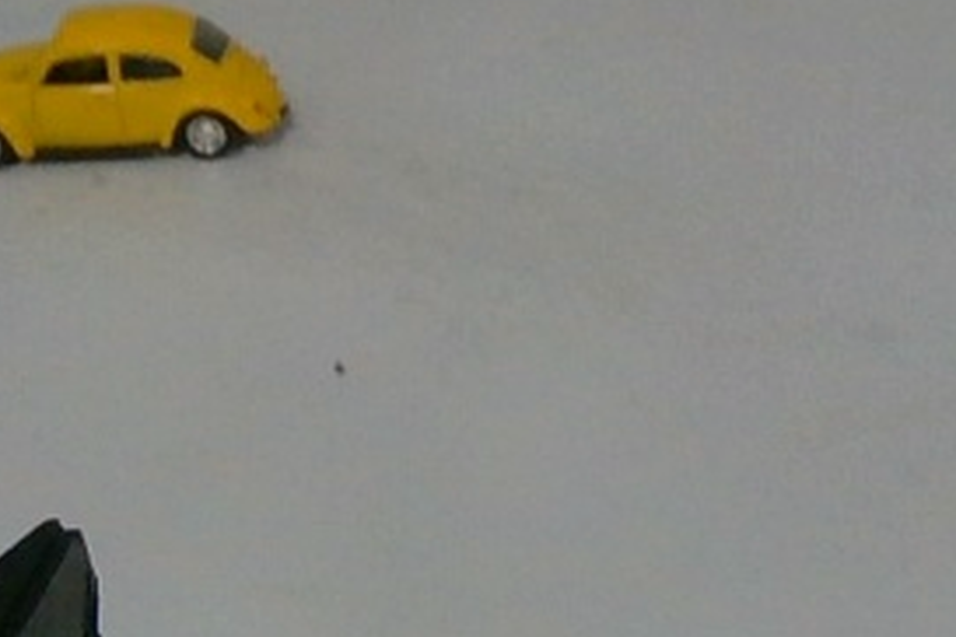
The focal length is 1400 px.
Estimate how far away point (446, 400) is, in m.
0.405
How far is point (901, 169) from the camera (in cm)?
50.6
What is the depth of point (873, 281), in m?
0.447
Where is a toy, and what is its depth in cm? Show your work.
Pixel: (134, 78)
Edges: (105, 10), (111, 149)
Size in pixels = √((111 − 105)² + (149 − 10)²) = 139 px
Actual size ≈ 5.2 cm
Depth = focal length × actual size / size in pixels = 1400 × 5.2 / 139 = 52.4 cm
